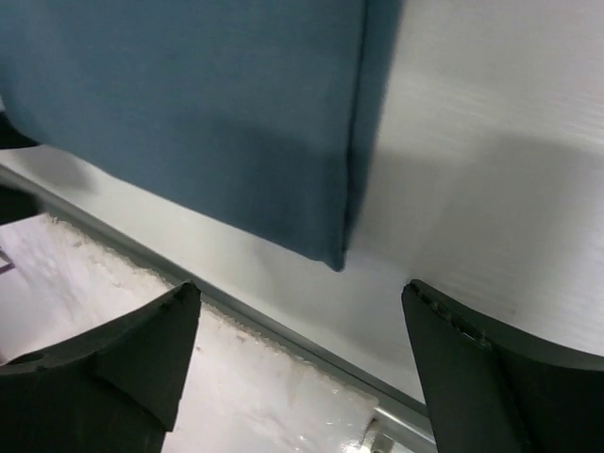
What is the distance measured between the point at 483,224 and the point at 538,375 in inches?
2.53

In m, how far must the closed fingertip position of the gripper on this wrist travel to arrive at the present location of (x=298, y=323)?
0.052

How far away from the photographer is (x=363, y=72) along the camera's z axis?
0.375 feet

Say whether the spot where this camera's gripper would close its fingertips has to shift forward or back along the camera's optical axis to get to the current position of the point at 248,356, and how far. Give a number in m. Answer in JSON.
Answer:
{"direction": "forward", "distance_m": 0.074}

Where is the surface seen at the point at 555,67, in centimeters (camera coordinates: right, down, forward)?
(6.2, -4.1, 9.2)

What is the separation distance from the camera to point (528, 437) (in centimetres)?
6.8

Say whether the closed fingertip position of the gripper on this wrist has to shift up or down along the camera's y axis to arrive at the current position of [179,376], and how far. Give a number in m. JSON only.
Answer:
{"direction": "down", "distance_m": 0.025}

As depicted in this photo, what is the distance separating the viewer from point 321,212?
14.4cm

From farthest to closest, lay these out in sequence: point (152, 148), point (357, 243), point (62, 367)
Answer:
point (152, 148), point (357, 243), point (62, 367)

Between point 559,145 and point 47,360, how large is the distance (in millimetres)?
131

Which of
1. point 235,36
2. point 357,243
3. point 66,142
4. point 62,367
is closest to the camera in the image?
point 62,367

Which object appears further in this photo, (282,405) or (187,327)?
(282,405)

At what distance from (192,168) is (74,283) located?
0.229 metres

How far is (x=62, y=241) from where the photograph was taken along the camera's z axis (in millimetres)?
296

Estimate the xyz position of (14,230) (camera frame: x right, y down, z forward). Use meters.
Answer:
(-0.274, 0.002, 0.344)

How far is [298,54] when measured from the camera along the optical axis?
119 millimetres

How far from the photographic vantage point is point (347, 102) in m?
0.118

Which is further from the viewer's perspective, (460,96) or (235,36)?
(235,36)

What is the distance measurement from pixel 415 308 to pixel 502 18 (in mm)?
92

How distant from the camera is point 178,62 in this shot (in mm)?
146

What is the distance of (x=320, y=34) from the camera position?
0.113 meters

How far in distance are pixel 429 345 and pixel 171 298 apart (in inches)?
3.32

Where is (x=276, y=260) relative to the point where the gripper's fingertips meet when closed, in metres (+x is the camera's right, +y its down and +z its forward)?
(-0.012, -0.008, 0.031)

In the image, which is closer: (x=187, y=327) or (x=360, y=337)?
(x=187, y=327)

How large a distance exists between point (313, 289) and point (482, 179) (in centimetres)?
9.1

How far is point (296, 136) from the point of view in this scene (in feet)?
0.438

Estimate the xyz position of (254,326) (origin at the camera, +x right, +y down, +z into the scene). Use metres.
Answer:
(-0.030, 0.056, 0.214)
